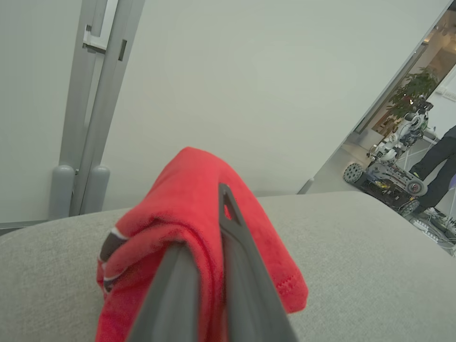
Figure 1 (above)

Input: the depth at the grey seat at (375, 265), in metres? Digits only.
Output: 0.413
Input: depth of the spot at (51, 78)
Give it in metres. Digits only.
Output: 0.336
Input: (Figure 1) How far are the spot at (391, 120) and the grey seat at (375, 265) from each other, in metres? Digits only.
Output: 4.365
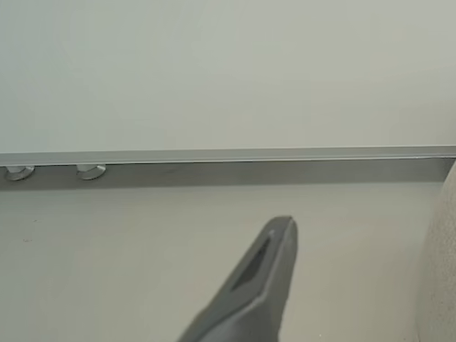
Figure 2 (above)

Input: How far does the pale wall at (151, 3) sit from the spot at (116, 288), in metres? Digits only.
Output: 0.311
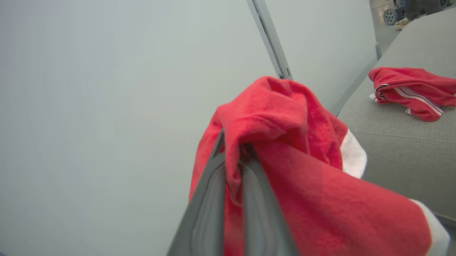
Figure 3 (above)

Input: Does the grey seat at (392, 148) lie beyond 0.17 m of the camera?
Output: Yes
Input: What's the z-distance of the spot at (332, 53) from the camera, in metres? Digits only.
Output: 0.917
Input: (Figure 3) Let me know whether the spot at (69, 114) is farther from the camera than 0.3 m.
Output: Yes
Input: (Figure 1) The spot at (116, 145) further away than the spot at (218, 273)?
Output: Yes
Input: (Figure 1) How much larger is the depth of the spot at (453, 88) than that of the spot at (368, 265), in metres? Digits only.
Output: 2.398
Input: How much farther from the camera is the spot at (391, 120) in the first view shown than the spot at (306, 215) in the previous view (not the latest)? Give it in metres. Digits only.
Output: 3.350
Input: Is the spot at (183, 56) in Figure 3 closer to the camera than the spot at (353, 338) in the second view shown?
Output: No
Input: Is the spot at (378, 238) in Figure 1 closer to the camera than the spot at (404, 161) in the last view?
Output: No
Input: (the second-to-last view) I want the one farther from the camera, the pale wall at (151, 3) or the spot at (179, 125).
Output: spot at (179, 125)
